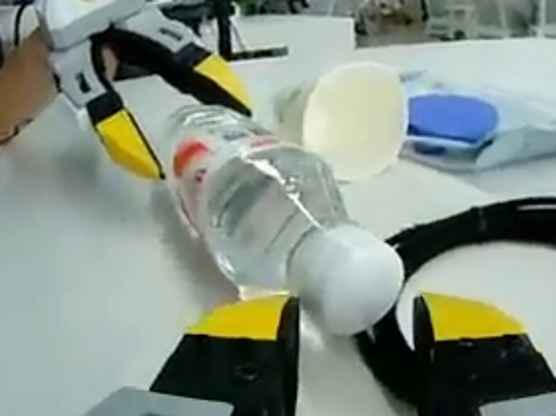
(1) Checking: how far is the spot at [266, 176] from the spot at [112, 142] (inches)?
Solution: I'd say 4.6 in.
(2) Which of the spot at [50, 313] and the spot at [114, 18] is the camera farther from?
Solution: That would be the spot at [114, 18].
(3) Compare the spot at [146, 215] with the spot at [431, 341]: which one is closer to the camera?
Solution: That's the spot at [431, 341].
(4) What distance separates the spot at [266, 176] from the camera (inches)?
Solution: Close to 6.0 in.
